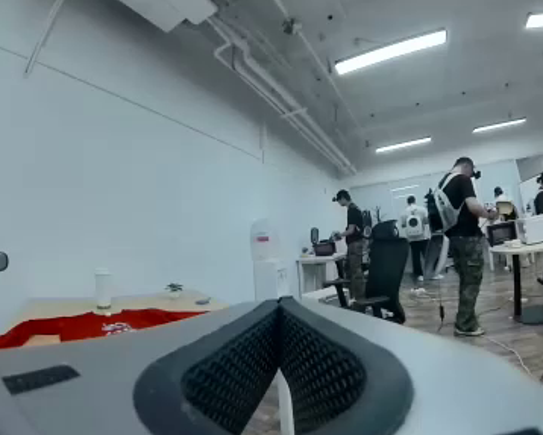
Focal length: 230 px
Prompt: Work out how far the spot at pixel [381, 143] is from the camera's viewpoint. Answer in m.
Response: ~5.168 m.

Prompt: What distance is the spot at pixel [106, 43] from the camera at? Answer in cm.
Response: ~125.2 cm.

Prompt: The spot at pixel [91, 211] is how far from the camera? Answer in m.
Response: ~1.253 m.

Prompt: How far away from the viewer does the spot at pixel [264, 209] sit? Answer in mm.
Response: ~2945 mm.

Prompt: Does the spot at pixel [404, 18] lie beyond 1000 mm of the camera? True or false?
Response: True.

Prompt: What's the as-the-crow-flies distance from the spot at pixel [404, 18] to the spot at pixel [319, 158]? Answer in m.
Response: ~3.232 m.

